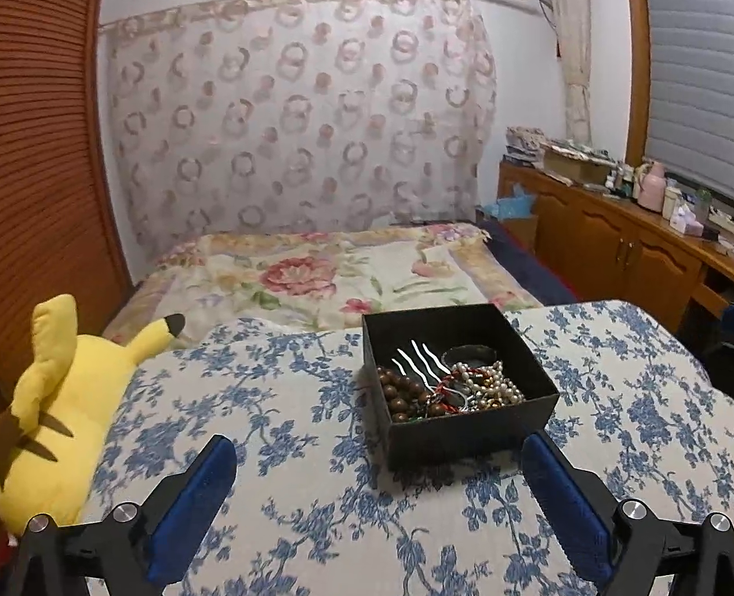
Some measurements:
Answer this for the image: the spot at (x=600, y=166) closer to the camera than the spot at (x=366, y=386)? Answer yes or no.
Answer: No
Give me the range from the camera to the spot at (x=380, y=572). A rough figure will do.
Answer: As far as I can tell, the spot at (x=380, y=572) is 7 inches from the camera.
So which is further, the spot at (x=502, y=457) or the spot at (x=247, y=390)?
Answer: Measured from the camera, the farther of the spot at (x=502, y=457) and the spot at (x=247, y=390) is the spot at (x=247, y=390).
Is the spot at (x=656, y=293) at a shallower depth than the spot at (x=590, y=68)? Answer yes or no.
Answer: Yes
